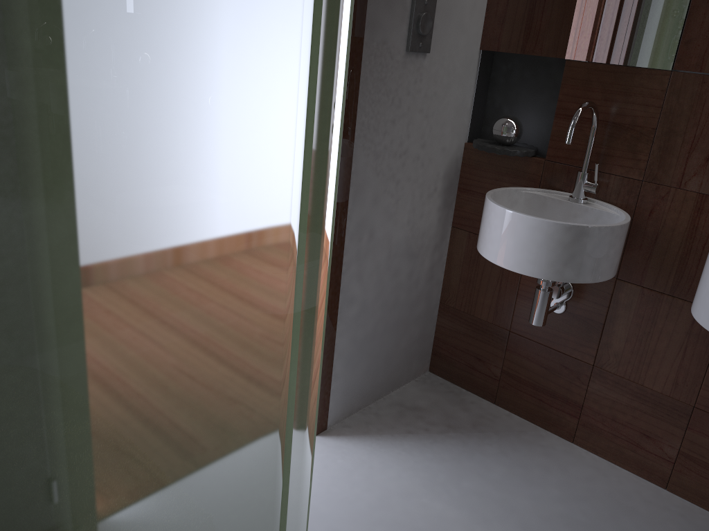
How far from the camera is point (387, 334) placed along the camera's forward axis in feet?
7.31

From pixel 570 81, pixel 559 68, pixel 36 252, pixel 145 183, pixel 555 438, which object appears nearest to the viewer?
pixel 36 252

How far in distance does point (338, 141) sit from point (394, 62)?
49.9 inches

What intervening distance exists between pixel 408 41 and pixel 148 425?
1.53 m

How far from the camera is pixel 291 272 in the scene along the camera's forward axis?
0.63 meters

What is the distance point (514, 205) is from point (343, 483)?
40.8 inches

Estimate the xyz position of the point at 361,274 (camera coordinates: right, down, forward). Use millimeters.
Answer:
(24, 28, 1996)

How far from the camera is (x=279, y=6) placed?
52cm

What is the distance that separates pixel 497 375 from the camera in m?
2.33

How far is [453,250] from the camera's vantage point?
235 cm

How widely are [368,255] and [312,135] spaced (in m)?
1.40

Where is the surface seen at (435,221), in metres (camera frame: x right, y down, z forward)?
(0.29, -0.16, 2.23)

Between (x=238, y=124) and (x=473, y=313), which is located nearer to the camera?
(x=238, y=124)

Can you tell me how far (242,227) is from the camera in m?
0.56

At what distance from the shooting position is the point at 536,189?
200cm

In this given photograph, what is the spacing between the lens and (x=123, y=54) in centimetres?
43

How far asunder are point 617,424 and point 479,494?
549 mm

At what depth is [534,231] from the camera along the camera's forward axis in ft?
5.46

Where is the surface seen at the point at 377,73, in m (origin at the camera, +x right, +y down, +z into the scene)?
(0.07, -0.55, 1.76)

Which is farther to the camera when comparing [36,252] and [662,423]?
[662,423]

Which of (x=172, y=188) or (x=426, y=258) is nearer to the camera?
(x=172, y=188)

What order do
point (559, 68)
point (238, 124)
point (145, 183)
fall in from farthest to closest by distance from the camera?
point (559, 68) > point (238, 124) > point (145, 183)

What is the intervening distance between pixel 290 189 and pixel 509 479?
166 centimetres
